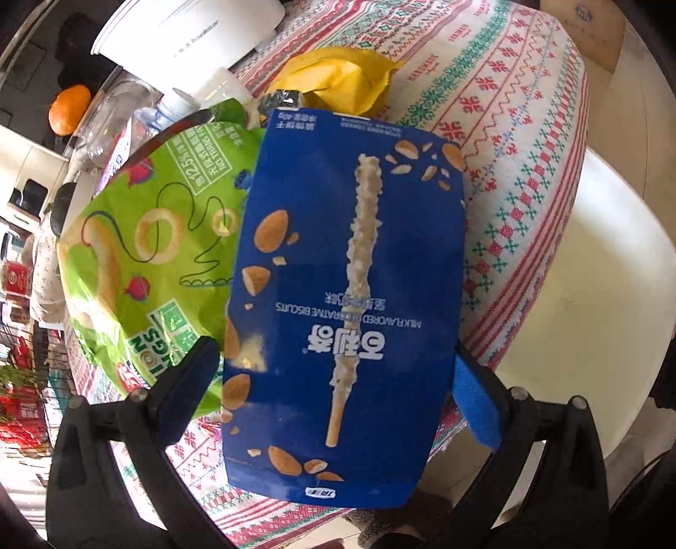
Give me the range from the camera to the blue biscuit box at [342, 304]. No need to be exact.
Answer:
~9 cm
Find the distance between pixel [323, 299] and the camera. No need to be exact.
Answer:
~9 cm
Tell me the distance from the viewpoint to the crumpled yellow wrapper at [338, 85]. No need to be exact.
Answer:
~11 cm
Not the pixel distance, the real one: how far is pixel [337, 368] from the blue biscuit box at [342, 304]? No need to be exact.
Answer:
~2 cm
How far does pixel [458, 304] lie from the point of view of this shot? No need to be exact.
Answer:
~9 cm
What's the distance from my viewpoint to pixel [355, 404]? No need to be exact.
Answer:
~9 cm
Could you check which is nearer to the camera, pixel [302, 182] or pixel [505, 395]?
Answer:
pixel [505, 395]
